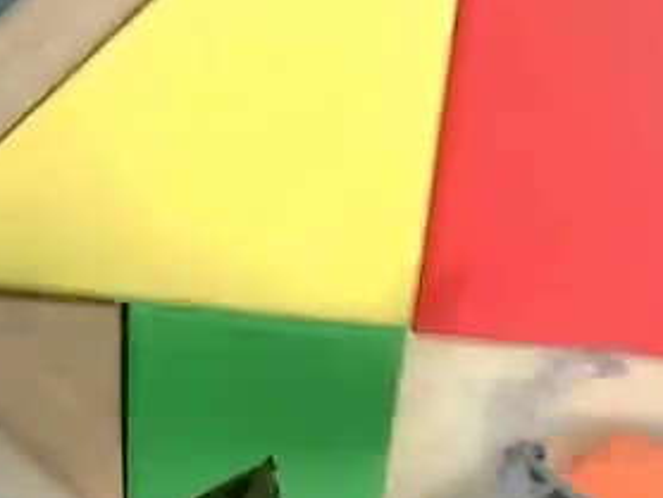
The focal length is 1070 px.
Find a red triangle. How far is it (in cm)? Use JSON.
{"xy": [616, 153], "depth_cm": 12.4}
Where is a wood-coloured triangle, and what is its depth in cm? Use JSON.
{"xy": [22, 377], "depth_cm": 14.4}
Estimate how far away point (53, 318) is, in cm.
14.0
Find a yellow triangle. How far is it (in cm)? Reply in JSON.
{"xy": [237, 127], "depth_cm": 12.6}
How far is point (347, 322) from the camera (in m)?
0.136
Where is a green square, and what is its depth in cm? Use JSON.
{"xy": [261, 415], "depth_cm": 14.3}
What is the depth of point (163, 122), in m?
0.126
